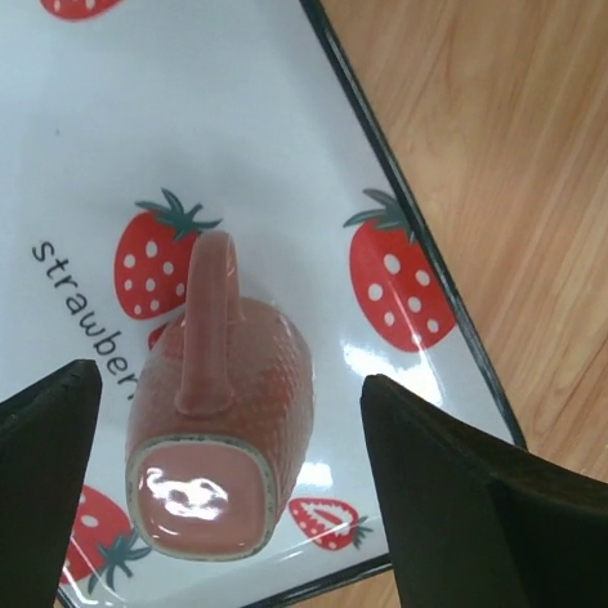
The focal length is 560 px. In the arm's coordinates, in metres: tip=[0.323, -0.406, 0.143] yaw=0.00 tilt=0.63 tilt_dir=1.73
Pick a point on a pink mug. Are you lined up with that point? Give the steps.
Pink mug: pixel (219, 430)
Spot straight below the gripper: (258, 280)
Offset right in the image: about -0.004 m
Offset up in the image: about -0.028 m
Image right, in the arm's axes = (cos(yaw), sin(yaw)) = (cos(0.00), sin(0.00)) = (1.000, 0.000)
Image up, in the arm's axes = (-sin(yaw), cos(yaw)) = (0.000, 1.000)
Move = offset right * image right + offset up * image up = -0.004 * (1.000, 0.000) + (-0.028) * (0.000, 1.000) = (-0.004, -0.028) m
New position = tip + move = (0.323, -0.406) + (-0.004, -0.028) = (0.319, -0.434) m
Distance to move = sqrt((-0.004)^2 + (-0.028)^2) = 0.028 m
Lined up (within 0.02 m)? 0.028 >= 0.02, so no
